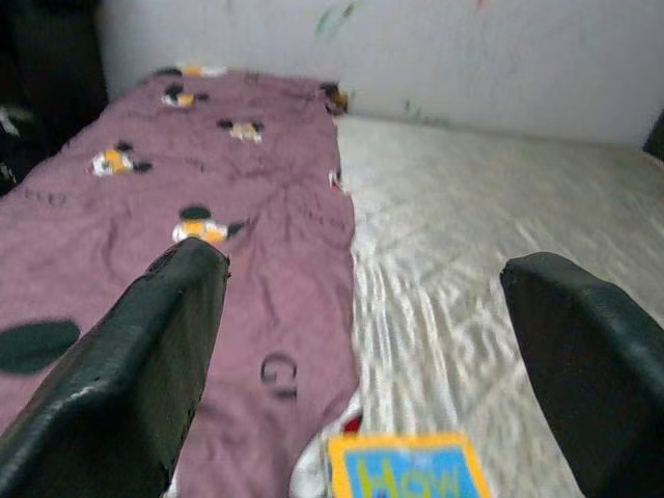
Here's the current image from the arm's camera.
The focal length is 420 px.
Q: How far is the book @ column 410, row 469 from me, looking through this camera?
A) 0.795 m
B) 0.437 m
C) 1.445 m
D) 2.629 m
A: B
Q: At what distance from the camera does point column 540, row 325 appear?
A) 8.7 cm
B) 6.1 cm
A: A
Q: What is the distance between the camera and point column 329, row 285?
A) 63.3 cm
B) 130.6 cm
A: A
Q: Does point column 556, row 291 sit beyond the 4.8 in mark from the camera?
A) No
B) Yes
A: A
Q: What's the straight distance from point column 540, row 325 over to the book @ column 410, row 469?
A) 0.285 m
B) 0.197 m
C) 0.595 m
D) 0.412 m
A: D
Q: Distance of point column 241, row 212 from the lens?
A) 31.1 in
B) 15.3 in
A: A
